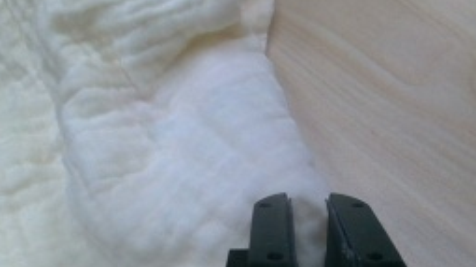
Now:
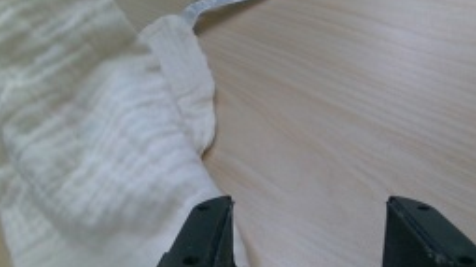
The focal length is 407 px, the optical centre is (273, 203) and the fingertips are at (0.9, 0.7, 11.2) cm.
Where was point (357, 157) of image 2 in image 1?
out of view
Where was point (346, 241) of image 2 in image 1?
out of view
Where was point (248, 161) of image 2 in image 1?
[345, 34]
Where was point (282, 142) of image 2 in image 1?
[398, 14]
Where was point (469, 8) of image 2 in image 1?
out of view
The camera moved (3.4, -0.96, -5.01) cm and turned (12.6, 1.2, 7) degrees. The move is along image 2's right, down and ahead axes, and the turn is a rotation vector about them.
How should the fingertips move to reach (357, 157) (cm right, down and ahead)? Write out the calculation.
Match in image 1: out of view, so can't triangulate
Depth ≈ 20.1 cm
Right of the camera = (x - centre x) × depth / focal length = (357 - 273) × 20.1 / 407 = 4.1 cm
Down from the camera = (y - centre y) × depth / focal length = (157 - 203) × 20.1 / 407 = -2.3 cm
From the fingertips = (right, down, depth) - fingertips = (4.1, -2.3, 20.1) - (0.9, 0.7, 11.2) = (3.2, -3.0, 8.9) cm
Between the fingers? no
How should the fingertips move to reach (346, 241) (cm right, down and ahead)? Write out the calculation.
Match in image 1: out of view, so can't triangulate
Depth ≈ 17.4 cm
Right of the camera = (x - centre x) × depth / focal length = (346 - 273) × 17.4 / 407 = 3.1 cm
Down from the camera = (y - centre y) × depth / focal length = (241 - 203) × 17.4 / 407 = 1.6 cm
From the fingertips = (right, down, depth) - fingertips = (3.1, 1.6, 17.4) - (0.9, 0.7, 11.2) = (2.2, 0.9, 6.2) cm
Between the fingers? no
